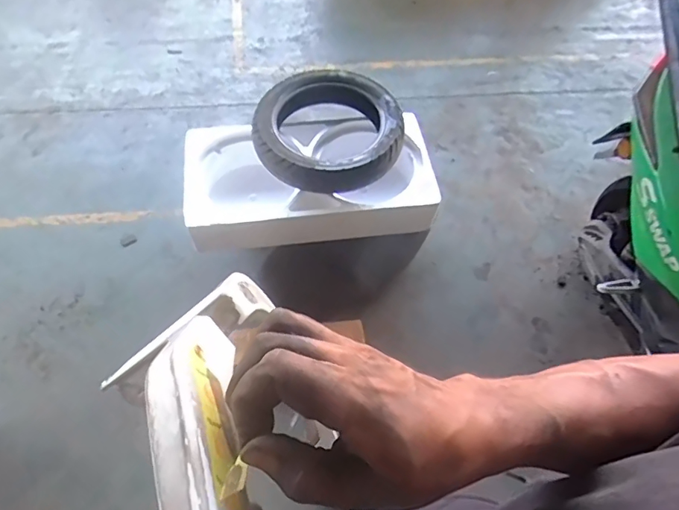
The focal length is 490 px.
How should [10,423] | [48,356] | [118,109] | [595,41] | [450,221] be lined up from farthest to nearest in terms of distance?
[595,41] → [118,109] → [450,221] → [48,356] → [10,423]

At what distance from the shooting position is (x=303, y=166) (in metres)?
1.306

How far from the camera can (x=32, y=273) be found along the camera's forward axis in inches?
57.94

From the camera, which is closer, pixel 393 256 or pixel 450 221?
pixel 393 256

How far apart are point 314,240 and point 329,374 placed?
1.213 metres

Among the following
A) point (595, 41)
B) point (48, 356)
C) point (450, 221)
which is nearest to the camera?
point (48, 356)

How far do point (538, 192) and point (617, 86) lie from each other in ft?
2.380

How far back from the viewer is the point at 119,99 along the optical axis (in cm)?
208.0

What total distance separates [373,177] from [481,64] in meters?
1.164

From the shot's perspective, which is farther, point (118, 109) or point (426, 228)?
point (118, 109)

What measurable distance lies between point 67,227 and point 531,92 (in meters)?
1.941

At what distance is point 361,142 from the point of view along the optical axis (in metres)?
1.456

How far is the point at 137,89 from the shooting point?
210.7 cm

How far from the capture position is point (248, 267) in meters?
1.421

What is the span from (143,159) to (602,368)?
1.961 meters

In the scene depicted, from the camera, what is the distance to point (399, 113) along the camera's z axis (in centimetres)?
140.5

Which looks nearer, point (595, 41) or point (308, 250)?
point (308, 250)

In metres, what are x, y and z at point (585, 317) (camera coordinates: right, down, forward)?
(0.764, 0.195, 1.546)

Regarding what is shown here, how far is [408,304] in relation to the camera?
1.592 meters

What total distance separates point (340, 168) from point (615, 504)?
1.141m

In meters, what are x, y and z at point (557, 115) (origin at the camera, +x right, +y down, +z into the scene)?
(0.919, -0.588, 2.116)

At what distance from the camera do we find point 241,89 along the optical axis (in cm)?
218.2

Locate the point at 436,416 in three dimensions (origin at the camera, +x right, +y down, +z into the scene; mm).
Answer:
(44, 74, 224)
